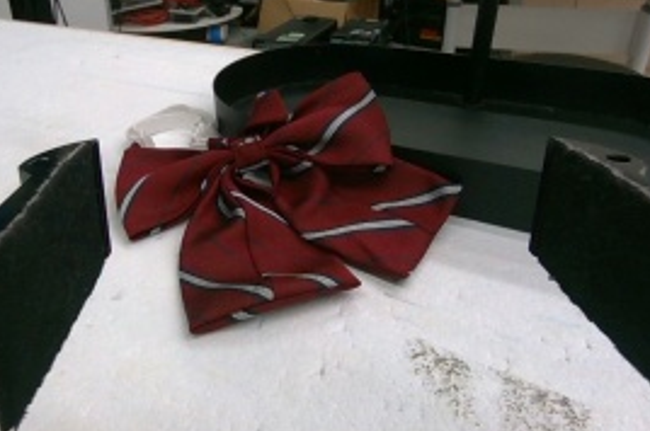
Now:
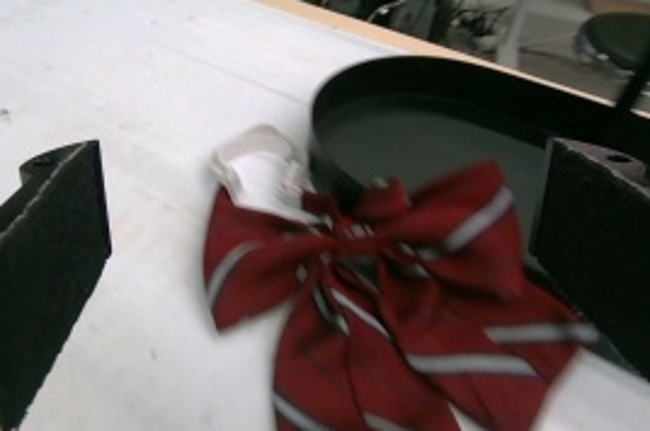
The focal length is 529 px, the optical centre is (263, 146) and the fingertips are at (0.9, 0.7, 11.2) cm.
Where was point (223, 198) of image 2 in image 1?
[134, 147]
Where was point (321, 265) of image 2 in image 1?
[220, 174]
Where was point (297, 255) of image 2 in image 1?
[197, 169]
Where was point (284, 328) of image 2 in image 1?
[189, 226]
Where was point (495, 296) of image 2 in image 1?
[374, 175]
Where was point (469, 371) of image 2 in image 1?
[354, 231]
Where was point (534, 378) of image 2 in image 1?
[412, 227]
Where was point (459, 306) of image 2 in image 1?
[346, 192]
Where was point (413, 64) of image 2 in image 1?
[308, 52]
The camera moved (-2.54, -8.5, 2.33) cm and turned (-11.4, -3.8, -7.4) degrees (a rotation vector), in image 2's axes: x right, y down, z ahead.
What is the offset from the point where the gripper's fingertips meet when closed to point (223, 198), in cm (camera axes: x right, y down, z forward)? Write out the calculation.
In image 1: (134, 147)
Lens distortion: small
With the camera's turn undone = (134, 147) rotated by (11.4, 3.8, 7.4) degrees = (176, 27)
Disparity in y = 27 - 198 = -171 px
Pixels from centre = 27 - 146 = -119 px
Depth = (focal length * move down - pixels from centre * move ahead) / disparity = (529 * (-8.5) - (-119) * 2.33) / (-171) = (-4496.5 - (-277.27)) / (-171) = -4219.23 / (-171) = 24.7 cm
Right of the camera = (x - centre x) * depth / focal length = (223 - 263) * 24.7 / 529 = -1.9 cm
Down from the camera = (y - centre y) * depth / focal length = (198 - 146) * 24.7 / 529 = 2.4 cm
From the fingertips = (right, down, depth) - fingertips = (-1.9, 2.4, 24.7) - (0.9, 0.7, 11.2) = (-2.8, 1.7, 13.5) cm
Is that point where the fingertips would close? no
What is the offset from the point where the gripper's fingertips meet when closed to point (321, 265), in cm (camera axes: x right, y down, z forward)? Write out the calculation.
In image 1: (220, 174)
Lens distortion: small
With the camera's turn undone = (220, 174) rotated by (11.4, 3.8, 7.4) degrees = (259, 65)
Disparity in y = 65 - 265 = -200 px
Pixels from centre = 65 - 146 = -81 px
Depth = (focal length * move down - pixels from centre * move ahead) / disparity = (529 * (-8.5) - (-81) * 2.33) / (-200) = (-4496.5 - (-188.73)) / (-200) = -4307.77 / (-200) = 21.5 cm
Right of the camera = (x - centre x) * depth / focal length = (321 - 263) * 21.5 / 529 = 2.4 cm
Down from the camera = (y - centre y) * depth / focal length = (265 - 146) * 21.5 / 529 = 4.8 cm
From the fingertips = (right, down, depth) - fingertips = (2.4, 4.8, 21.5) - (0.9, 0.7, 11.2) = (1.5, 4.1, 10.3) cm
Is that point where the fingertips would close? no
